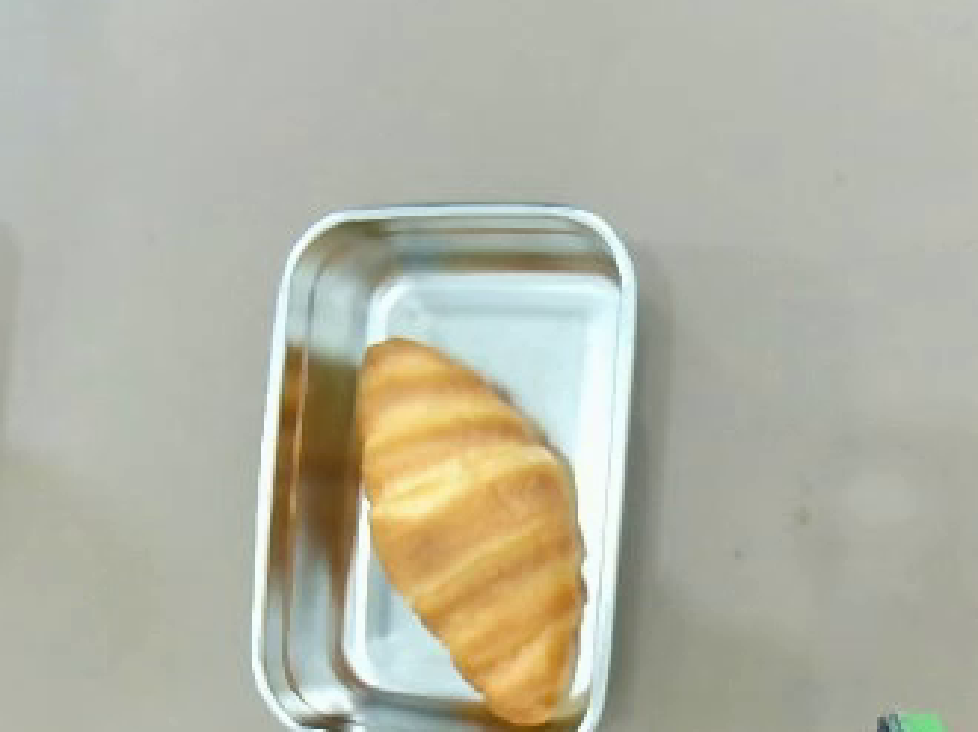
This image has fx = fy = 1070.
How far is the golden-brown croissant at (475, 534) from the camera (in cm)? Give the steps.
True size: about 12.7 cm
Endpoints: (445, 357), (508, 719)
Size in pixels = sqrt((508 - 445)^2 + (719 - 357)^2) = 367 px
Depth = focal length * true size / size in pixels = 1070 * 12.7 / 367 = 37.0 cm
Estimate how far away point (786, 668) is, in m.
0.366
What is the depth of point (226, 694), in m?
0.429
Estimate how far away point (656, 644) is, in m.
0.379
